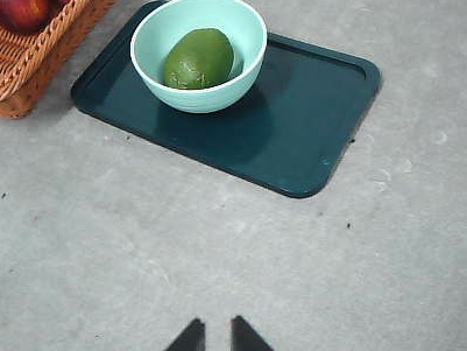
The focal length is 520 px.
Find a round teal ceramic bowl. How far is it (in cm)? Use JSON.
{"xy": [174, 19], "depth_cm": 49.0}
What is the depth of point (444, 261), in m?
0.393
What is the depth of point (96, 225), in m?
0.444
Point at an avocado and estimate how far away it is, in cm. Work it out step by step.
Position in the image: (199, 62)
Endpoints: (165, 58), (233, 58)
Size in pixels = 233 − 165 = 68 px
Physical size ≈ 6.1 cm
Depth = focal length × physical size / size in pixels = 520 × 6.1 / 68 = 46.6 cm
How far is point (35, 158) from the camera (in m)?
0.490
